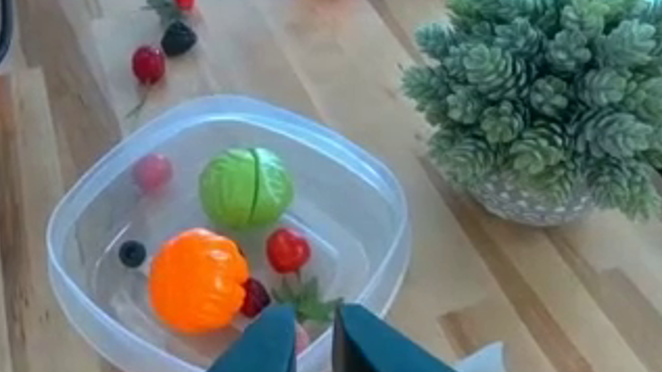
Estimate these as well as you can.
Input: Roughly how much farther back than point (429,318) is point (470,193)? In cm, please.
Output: The additional distance from the camera to point (470,193), beyond point (429,318), is 7.2 centimeters.
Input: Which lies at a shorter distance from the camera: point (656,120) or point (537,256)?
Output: Of point (656,120) and point (537,256), the one in front from the camera's view is point (656,120).
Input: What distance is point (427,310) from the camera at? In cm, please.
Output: From the lens, point (427,310) is about 40.1 centimeters away.
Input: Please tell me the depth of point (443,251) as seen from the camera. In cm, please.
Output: Measured from the camera, point (443,251) is 43.3 centimeters away.
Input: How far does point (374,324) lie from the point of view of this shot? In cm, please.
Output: Point (374,324) lies at roughly 9.8 centimeters from the camera.
